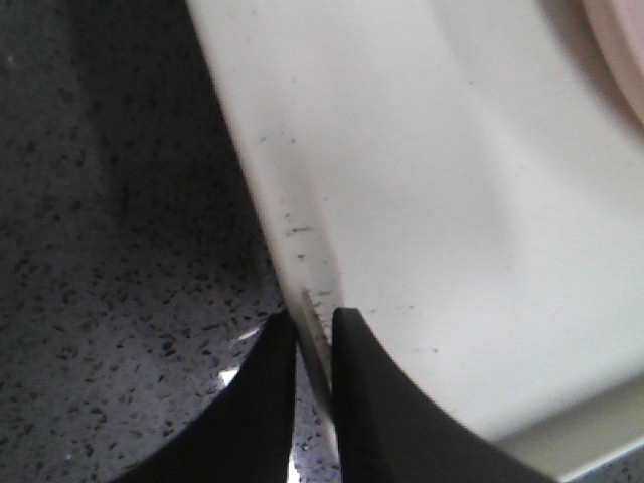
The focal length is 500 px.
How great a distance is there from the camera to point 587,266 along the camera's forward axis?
0.159 meters

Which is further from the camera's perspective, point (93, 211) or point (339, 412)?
point (93, 211)

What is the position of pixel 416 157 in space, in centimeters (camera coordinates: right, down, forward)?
(3.2, -1.8, 14.6)

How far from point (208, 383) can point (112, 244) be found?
50 millimetres

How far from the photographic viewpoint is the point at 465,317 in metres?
0.149

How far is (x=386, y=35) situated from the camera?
143mm

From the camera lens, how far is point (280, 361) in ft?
0.294

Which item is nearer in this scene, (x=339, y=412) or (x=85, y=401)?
(x=339, y=412)

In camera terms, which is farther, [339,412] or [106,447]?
[106,447]

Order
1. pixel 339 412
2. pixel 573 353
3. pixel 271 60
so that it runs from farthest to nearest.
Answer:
pixel 573 353 > pixel 271 60 > pixel 339 412

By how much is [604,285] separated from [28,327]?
174mm

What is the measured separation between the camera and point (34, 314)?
0.446 feet

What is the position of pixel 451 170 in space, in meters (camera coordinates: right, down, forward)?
(0.043, -0.015, 0.149)

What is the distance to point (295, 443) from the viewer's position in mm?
152

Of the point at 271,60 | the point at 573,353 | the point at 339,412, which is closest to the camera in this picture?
the point at 339,412

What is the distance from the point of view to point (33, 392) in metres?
0.136

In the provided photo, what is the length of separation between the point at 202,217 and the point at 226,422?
0.269ft

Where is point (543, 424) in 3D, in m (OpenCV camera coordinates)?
(0.074, 0.064, 0.155)

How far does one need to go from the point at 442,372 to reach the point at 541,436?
0.130 ft

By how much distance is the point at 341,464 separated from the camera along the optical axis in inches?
4.29

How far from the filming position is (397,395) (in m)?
0.079

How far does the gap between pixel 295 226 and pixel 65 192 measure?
0.064m

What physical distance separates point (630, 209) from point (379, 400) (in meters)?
0.129
